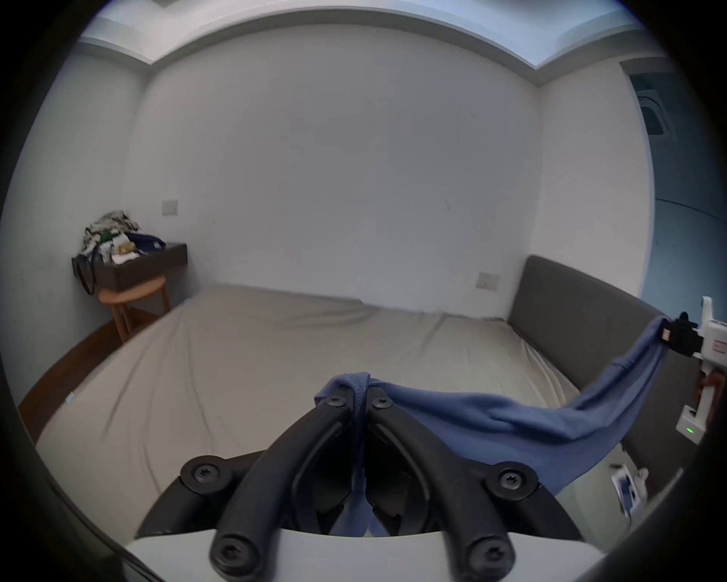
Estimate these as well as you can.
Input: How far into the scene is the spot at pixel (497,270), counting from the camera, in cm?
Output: 120.6 cm
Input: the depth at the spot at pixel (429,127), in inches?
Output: 36.4 in
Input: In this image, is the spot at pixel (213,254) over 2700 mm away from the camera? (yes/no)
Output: no
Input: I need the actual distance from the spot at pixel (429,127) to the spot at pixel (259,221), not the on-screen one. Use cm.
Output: 108.8 cm
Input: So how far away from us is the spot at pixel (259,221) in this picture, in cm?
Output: 108.7 cm
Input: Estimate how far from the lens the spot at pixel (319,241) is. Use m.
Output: 1.139 m
